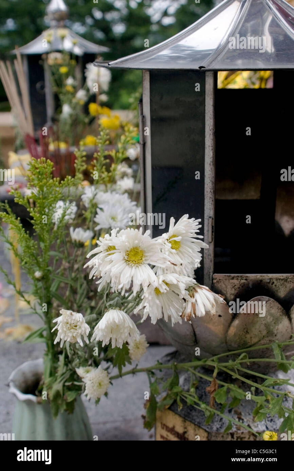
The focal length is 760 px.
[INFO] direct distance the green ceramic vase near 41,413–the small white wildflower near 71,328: 0.164 metres
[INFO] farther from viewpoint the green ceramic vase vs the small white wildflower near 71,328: The green ceramic vase
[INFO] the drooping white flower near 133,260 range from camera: 0.664 metres
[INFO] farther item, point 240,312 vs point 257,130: Point 257,130
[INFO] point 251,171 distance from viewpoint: 0.878 metres
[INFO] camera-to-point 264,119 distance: 0.867 metres
